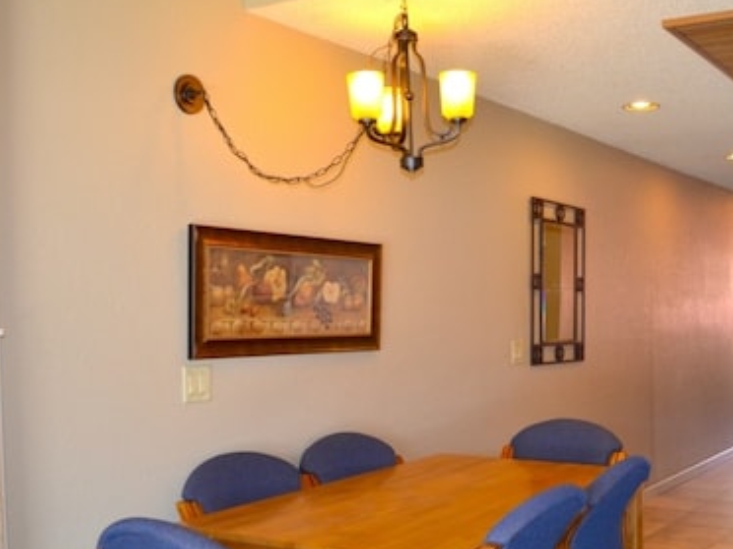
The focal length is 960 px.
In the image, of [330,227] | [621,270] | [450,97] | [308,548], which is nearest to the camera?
[308,548]

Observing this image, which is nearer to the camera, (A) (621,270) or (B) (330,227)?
(B) (330,227)

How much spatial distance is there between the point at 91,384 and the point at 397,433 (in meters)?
1.55

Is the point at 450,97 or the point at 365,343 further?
the point at 365,343

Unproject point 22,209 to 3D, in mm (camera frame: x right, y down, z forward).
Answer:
(-912, -170, 2678)

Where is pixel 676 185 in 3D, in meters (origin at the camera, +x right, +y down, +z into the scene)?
(2.29, -0.66, 6.99)

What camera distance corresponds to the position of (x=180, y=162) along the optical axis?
123 inches

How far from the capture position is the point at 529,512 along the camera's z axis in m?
2.29

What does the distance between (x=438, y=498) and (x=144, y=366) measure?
986 mm

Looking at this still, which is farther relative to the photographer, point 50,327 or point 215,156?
point 215,156

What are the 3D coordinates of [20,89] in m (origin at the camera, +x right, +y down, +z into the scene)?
(-0.91, -0.49, 2.69)

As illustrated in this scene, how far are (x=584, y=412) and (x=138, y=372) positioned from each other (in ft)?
10.8

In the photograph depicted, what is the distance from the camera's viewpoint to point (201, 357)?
3116mm

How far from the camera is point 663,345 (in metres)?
6.69

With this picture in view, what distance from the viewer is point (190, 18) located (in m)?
3.18

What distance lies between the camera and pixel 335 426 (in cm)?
371

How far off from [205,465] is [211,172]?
95 centimetres

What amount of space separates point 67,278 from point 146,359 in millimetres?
363

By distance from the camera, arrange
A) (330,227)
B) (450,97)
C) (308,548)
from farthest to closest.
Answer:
(330,227) → (450,97) → (308,548)

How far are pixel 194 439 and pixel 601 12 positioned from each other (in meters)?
1.98

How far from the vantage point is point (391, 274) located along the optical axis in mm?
4046

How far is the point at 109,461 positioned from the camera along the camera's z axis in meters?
2.88

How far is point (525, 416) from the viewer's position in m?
4.98
